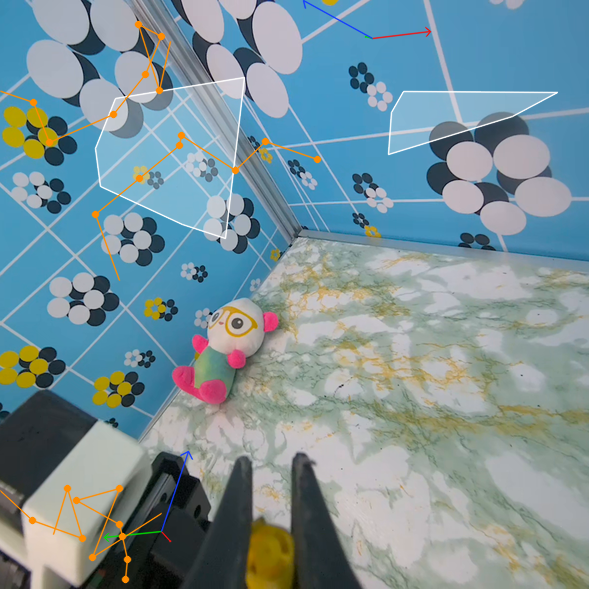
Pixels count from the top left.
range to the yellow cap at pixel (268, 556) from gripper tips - 36 millimeters
